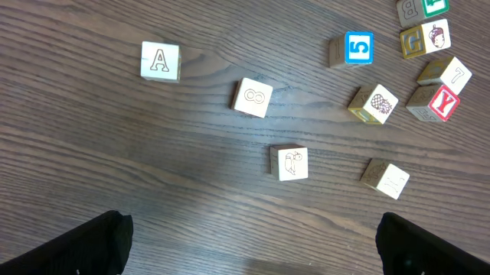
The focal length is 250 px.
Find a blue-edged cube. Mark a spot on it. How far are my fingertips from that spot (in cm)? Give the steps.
Where the fingertips would meet: pixel (243, 226), depth ≈ 9.5 cm
Blue-edged cube: pixel (353, 46), depth ≈ 23.8 cm
Forward = object depth - fingertip depth = 23.8 - 9.5 = 14.3 cm
Right of the fingertips ≈ 10.4 cm
Down from the fingertips ≈ -12.2 cm
Total distance = sqrt(forward^2 + right^2 + down^2) = sqrt(14.3^2 + 10.4^2 + (-12.2)^2) = 21.5 cm
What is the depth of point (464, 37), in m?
0.295
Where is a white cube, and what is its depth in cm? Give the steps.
Position in the image: (161, 54)
Edge pixels: (141, 60), (180, 63)
Apparent span = sqrt((180 - 141)^2 + (63 - 60)^2) = 39 px
Physical span ≈ 3.2 cm
Depth = focal length * physical span / apparent span = 250 * 3.2 / 39 = 20.5 cm
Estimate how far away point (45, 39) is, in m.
0.220
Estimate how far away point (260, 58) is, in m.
0.255
